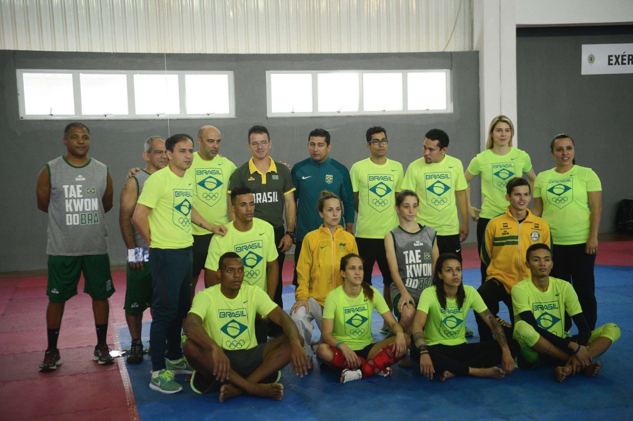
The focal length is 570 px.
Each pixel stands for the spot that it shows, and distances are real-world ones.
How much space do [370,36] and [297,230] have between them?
20.7 feet

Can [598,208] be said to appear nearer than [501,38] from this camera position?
Yes

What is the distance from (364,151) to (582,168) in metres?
5.72

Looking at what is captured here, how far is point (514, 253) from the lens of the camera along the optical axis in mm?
4906

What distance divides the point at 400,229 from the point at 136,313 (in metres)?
2.43

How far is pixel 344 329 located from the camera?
454 centimetres

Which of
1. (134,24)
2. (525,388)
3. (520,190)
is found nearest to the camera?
(525,388)

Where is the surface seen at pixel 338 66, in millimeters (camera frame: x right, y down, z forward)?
(413, -2655, 10438)

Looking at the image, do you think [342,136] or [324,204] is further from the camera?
[342,136]

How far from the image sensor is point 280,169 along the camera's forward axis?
211 inches

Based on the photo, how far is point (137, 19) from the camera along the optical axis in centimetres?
984

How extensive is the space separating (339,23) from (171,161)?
279 inches

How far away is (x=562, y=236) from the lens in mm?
5102

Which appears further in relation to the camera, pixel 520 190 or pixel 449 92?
pixel 449 92

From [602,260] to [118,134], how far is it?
8.39 m

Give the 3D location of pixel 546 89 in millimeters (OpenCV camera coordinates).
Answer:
(4581, -2398, 11281)

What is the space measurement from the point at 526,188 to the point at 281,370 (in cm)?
259

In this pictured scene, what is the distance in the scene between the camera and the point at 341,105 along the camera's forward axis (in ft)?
34.8

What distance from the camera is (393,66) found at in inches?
418

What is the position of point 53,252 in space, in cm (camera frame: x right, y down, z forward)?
(-218, 35, 470)

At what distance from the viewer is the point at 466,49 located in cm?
1105

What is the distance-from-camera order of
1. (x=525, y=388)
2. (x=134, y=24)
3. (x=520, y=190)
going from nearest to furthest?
(x=525, y=388)
(x=520, y=190)
(x=134, y=24)

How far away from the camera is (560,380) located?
4.15 meters
